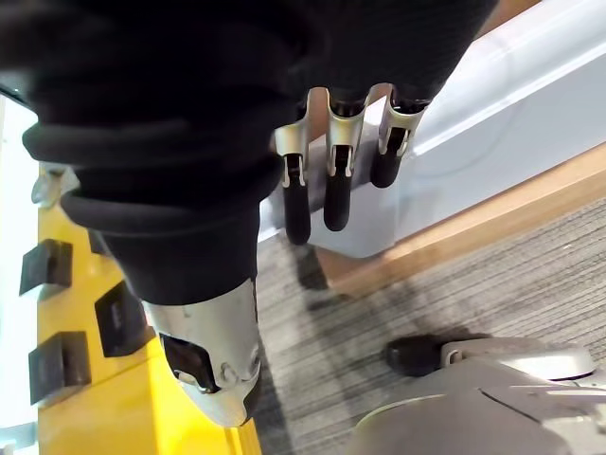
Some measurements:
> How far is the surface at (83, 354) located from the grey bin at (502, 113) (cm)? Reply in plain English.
The Euclidean distance from the surface at (83, 354) to the grey bin at (502, 113) measures 72.4 centimeters.
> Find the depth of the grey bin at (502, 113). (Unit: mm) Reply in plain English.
The grey bin at (502, 113) appears at a camera distance of 178 millimeters.
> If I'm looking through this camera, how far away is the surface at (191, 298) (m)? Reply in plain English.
Relative to the camera, the surface at (191, 298) sits at a depth of 0.066 meters.
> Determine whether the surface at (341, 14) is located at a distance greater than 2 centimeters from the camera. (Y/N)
Y
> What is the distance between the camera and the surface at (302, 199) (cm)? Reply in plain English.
From the lens, the surface at (302, 199) is about 13.2 centimeters away.
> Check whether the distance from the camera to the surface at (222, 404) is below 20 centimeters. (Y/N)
Y
